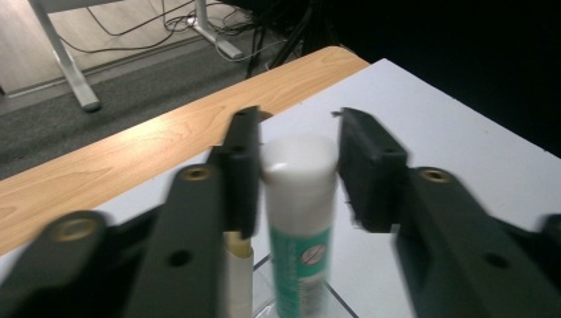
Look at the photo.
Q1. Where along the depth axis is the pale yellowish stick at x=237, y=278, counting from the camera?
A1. Approximately 3.9 inches

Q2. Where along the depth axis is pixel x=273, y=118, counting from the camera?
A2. Approximately 13.7 inches

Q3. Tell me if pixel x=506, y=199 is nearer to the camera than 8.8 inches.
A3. No

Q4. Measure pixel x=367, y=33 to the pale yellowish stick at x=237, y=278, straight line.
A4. Approximately 46.9 inches

